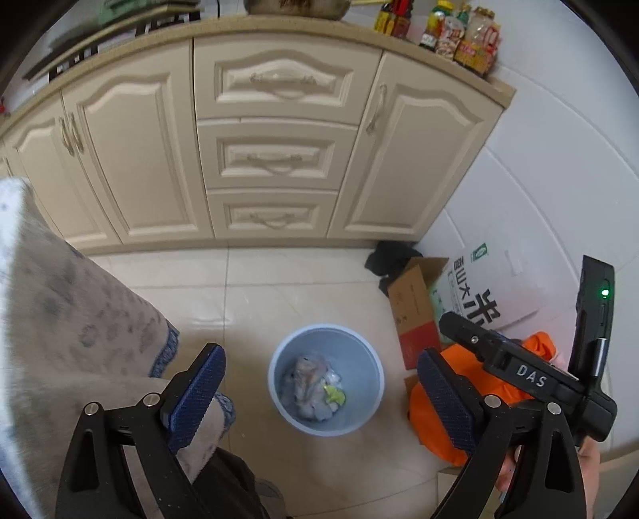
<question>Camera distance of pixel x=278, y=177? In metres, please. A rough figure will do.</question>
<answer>0.63 metres.</answer>
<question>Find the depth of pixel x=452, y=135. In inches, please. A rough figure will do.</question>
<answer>21 inches.</answer>
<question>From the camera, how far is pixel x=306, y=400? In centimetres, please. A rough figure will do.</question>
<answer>66 centimetres.</answer>
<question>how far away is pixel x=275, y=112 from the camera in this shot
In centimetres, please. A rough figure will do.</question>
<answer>46 centimetres.</answer>
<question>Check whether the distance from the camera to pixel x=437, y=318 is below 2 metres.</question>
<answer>Yes.</answer>
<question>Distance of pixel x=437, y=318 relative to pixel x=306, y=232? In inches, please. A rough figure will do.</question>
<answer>20 inches.</answer>
